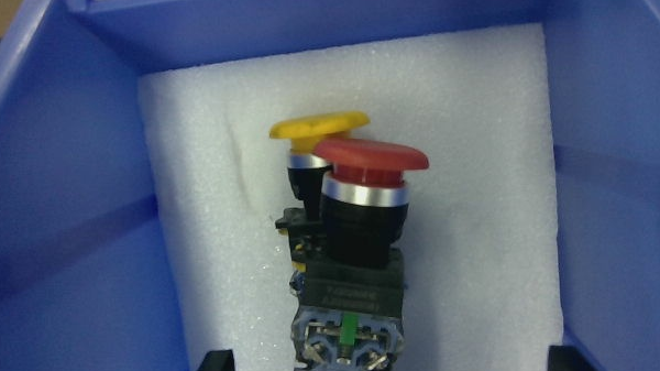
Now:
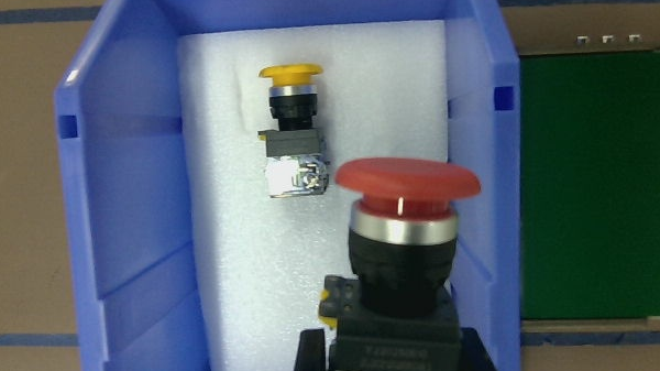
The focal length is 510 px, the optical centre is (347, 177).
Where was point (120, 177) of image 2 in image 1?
[48, 348]
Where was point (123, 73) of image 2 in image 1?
[38, 167]
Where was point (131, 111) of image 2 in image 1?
[61, 225]
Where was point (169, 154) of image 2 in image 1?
[140, 260]
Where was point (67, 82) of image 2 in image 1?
out of view
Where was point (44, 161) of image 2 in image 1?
out of view
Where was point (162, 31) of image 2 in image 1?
[109, 75]
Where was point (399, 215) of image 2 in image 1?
moved
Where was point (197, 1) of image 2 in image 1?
[158, 26]
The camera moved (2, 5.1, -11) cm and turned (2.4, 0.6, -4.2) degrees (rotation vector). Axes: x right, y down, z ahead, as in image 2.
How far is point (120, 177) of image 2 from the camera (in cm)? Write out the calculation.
In image 1: (48, 348)
Lens distortion: small
Corrected for the turn = (48, 348) rotated by (-2.4, -0.6, 4.2) degrees = (24, 350)
Disparity in y = 350 − 177 = 173 px
Pixels from centre = 350 − 177 = 173 px
Depth = (focal length × move down − pixels from centre × move ahead) / disparity = (510 × 5.1 − 173 × (-11)) / 173 = (2601 − (-1903)) / 173 = 4504 / 173 = 26.0 cm
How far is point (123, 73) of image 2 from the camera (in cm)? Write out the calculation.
In image 1: (38, 167)
Lens distortion: small
Corrected for the turn = (38, 167) rotated by (-2.4, -0.6, 4.2) degrees = (32, 165)
Disparity in y = 165 − 73 = 92 px
Pixels from centre = 165 − 177 = -12 px
Depth = (focal length × move down − pixels from centre × move ahead) / disparity = (510 × 5.1 − (-12) × (-11)) / 92 = (2601 − 132) / 92 = 2469 / 92 = 26.8 cm
